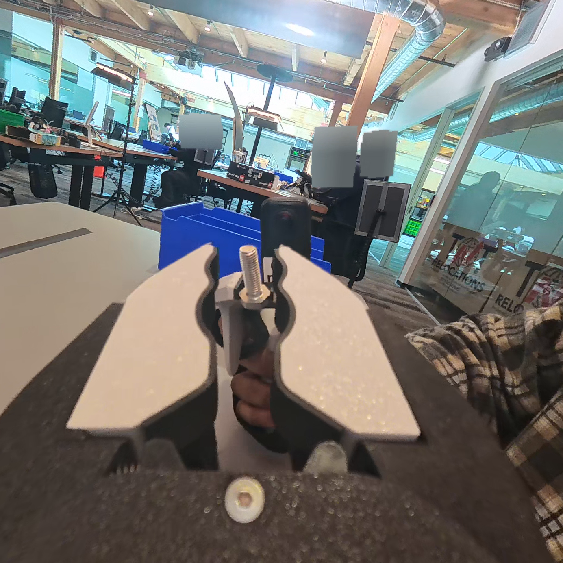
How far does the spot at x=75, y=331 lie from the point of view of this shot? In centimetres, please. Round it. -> Approx. 32 cm.
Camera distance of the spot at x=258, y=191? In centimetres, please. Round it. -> Approx. 175 cm.
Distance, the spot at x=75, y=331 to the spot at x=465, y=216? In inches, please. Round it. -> Approx. 160 in.
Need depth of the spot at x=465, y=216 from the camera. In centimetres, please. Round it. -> Approx. 370 cm.
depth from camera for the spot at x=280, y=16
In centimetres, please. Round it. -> Approx. 362 cm.
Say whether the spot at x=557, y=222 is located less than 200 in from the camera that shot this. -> Yes.
